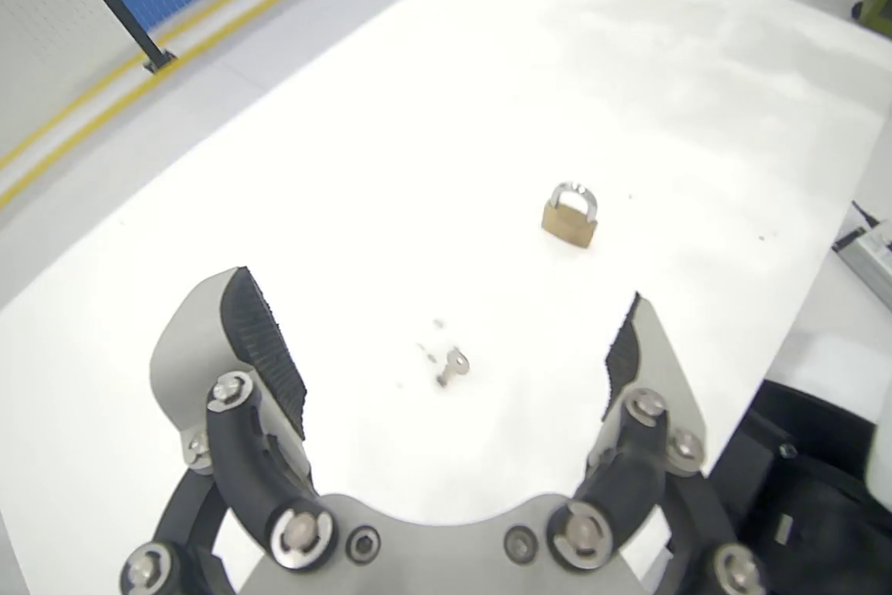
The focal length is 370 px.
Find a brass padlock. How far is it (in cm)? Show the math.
Location: (569, 217)
Opposite edges: (545, 203), (596, 221)
Apparent size = √((596 - 545)² + (221 - 203)²) = 54 px
Physical size ≈ 4.4 cm
Depth = focal length × physical size / apparent size = 370 × 4.4 / 54 = 30.1 cm
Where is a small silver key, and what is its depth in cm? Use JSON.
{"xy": [454, 364], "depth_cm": 28.4}
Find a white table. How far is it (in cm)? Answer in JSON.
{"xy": [684, 65], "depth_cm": 40.8}
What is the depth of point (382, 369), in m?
0.291
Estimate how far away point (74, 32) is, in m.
1.347
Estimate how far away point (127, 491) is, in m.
0.269
